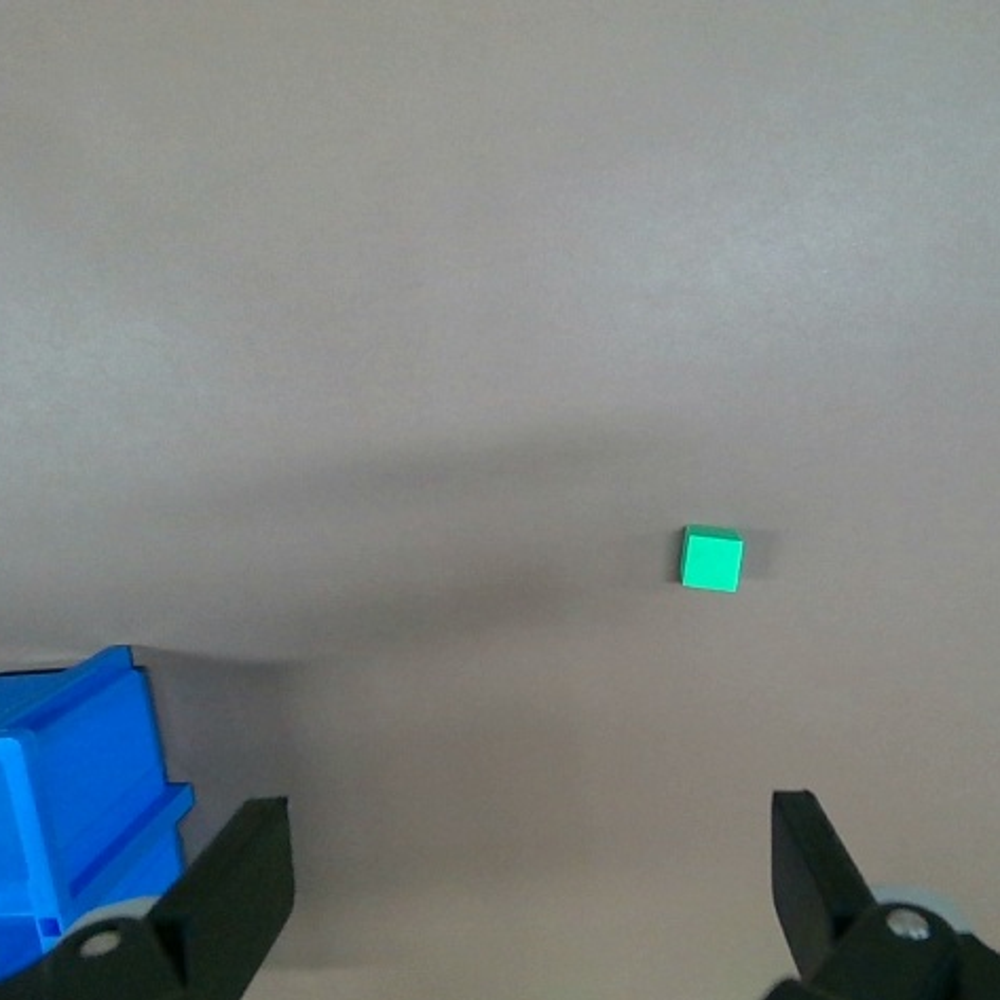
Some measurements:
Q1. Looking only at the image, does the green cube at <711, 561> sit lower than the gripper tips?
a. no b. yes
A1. a.

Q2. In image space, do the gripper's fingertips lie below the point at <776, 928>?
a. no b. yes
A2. a.

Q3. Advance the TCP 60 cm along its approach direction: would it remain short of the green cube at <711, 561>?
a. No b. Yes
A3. a.

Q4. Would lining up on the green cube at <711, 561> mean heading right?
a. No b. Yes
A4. b.

